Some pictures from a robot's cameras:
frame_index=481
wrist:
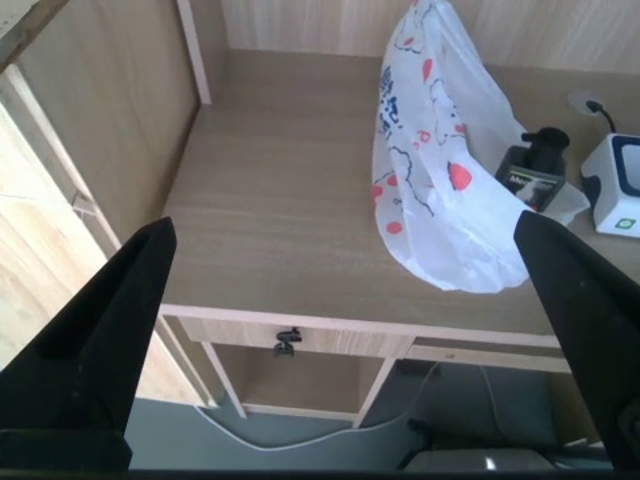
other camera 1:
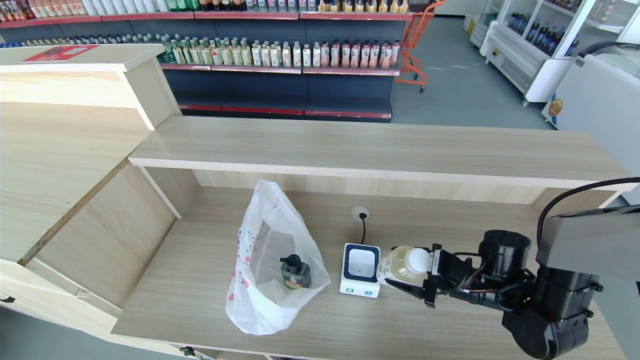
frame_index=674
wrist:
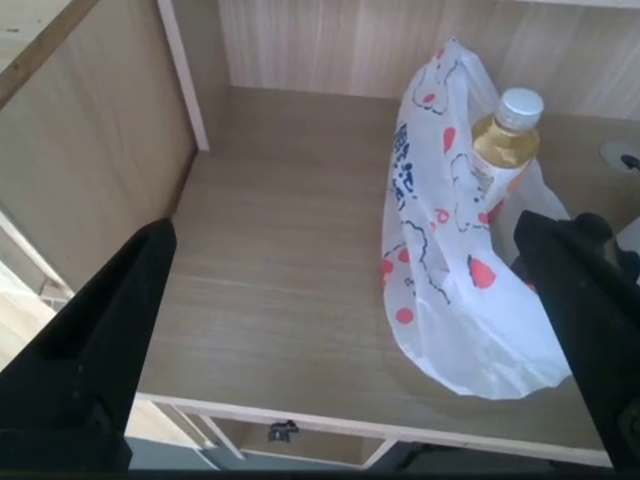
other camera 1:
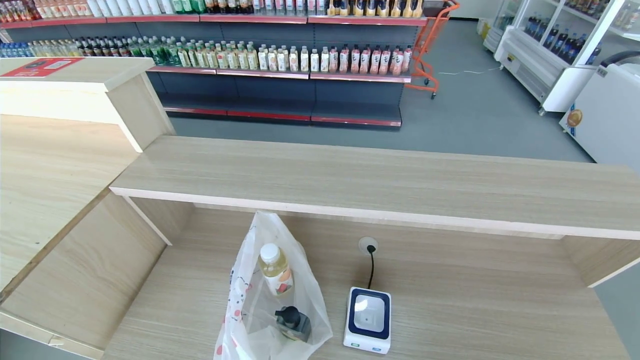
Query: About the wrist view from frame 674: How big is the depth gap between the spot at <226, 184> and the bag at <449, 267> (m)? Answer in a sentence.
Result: The additional distance from the camera to the spot at <226, 184>, beyond the bag at <449, 267>, is 0.153 meters.
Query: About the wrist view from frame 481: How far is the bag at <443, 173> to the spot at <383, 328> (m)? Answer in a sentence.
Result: The segment joining the bag at <443, 173> and the spot at <383, 328> has a length of 0.161 meters.
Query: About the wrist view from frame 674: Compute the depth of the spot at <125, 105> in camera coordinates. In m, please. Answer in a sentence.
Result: The estimated depth of the spot at <125, 105> from the camera is 0.399 meters.
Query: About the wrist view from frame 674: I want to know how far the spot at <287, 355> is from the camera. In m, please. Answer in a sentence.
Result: The spot at <287, 355> appears at a camera distance of 0.420 meters.
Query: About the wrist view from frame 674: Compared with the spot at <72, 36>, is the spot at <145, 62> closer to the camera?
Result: no
